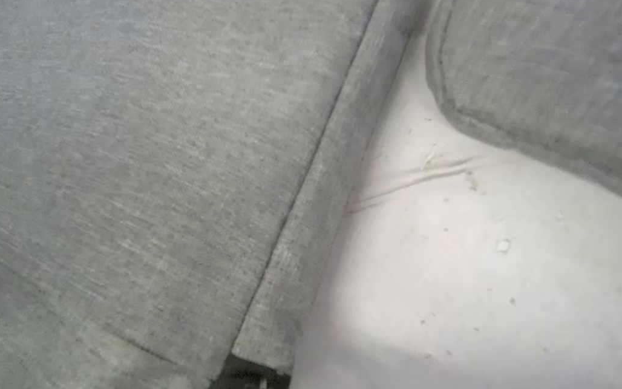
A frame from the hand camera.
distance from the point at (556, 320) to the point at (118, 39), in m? 0.172 m.
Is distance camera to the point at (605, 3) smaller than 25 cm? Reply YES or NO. YES.
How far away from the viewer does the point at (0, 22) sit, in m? 0.179 m.
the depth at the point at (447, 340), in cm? 12.8 cm.
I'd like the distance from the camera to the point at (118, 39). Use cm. 15.5 cm.
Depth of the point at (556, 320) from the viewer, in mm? 123 mm.
